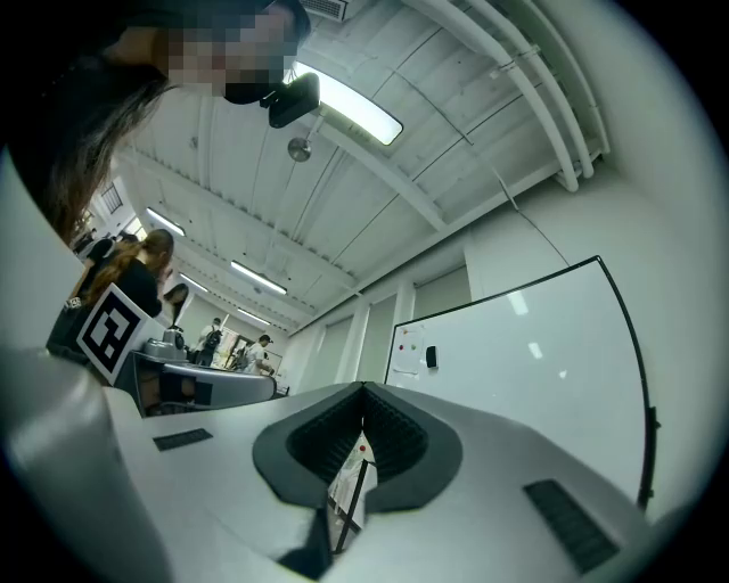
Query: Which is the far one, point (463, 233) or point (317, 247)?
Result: Point (317, 247).
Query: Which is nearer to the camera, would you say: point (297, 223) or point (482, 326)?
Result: Point (482, 326).
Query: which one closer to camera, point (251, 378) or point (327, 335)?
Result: Point (251, 378).
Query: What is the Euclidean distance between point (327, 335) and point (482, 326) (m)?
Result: 3.69 meters.
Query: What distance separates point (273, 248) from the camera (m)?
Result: 2.66 meters.
